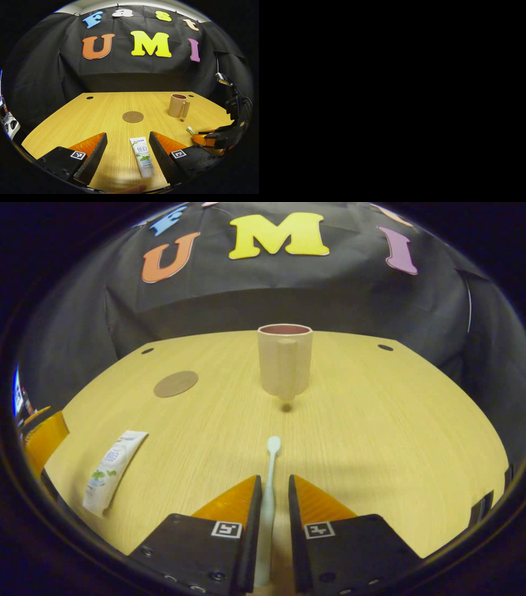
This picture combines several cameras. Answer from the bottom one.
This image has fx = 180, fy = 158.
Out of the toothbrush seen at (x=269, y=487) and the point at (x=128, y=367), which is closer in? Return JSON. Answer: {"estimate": "toothbrush seen at (x=269, y=487)"}
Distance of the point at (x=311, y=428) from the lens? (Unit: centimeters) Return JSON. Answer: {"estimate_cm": 20.4}
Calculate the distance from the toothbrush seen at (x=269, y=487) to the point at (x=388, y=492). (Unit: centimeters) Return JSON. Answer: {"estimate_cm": 12.4}
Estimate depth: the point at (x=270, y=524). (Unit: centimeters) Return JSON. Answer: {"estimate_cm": 11.0}
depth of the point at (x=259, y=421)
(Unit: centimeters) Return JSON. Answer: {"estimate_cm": 22.0}
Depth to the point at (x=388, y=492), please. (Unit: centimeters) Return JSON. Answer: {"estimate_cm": 11.8}
